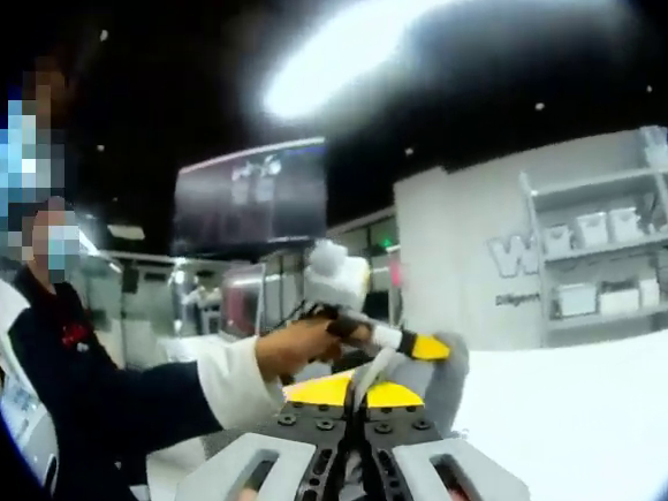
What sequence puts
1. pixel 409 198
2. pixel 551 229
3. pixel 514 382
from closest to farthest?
1. pixel 514 382
2. pixel 551 229
3. pixel 409 198

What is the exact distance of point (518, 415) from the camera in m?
0.296

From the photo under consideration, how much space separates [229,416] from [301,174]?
0.652 m

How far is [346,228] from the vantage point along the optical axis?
14.879ft

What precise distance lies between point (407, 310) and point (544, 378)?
7.792 feet

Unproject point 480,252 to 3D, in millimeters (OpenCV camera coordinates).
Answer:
(1633, 4, 2387)

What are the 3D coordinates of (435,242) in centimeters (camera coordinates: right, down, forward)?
(117.3, -10.4, 265.9)

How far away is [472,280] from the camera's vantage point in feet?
7.895

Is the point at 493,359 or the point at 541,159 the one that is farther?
the point at 541,159

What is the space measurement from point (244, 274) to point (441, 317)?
238.5 centimetres

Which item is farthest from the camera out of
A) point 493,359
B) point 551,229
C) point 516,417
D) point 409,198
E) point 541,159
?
point 409,198

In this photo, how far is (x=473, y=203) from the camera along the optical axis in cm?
251.0

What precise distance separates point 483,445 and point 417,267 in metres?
2.622

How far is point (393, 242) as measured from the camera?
12.372 ft

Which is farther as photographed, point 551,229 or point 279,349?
point 551,229

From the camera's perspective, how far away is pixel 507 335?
1998 millimetres

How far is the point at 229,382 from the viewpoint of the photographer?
8.70 inches

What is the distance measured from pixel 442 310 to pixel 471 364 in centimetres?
191.3

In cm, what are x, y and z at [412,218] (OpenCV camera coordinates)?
(96.9, -40.7, 290.4)

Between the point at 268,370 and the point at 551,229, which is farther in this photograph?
the point at 551,229

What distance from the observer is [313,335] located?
0.260 meters

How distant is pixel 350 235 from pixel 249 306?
3.838 m

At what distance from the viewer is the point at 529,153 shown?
200.0cm
